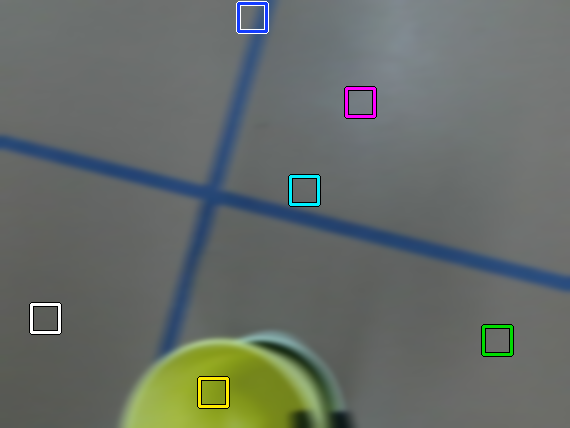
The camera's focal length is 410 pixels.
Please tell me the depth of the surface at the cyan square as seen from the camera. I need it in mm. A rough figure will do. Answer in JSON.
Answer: {"estimate_mm": 291}
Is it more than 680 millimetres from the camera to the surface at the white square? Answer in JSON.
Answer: {"estimate": false}
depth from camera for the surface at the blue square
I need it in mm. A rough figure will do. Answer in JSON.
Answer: {"estimate_mm": 307}
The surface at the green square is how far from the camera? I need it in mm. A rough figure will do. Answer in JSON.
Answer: {"estimate_mm": 276}
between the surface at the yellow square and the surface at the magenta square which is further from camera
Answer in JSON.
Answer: {"estimate": "surface at the magenta square"}
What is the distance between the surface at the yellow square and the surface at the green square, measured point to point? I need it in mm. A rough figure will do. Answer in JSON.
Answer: {"estimate_mm": 194}
